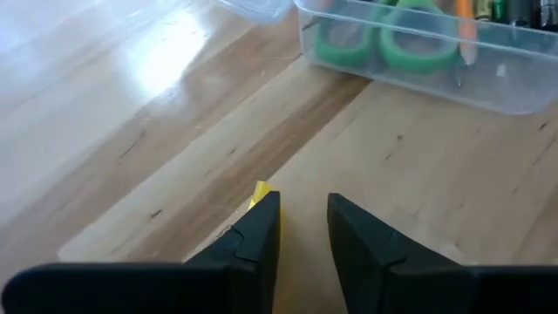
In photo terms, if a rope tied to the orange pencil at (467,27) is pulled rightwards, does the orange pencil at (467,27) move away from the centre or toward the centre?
away from the centre

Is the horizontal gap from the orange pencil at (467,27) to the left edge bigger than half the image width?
yes

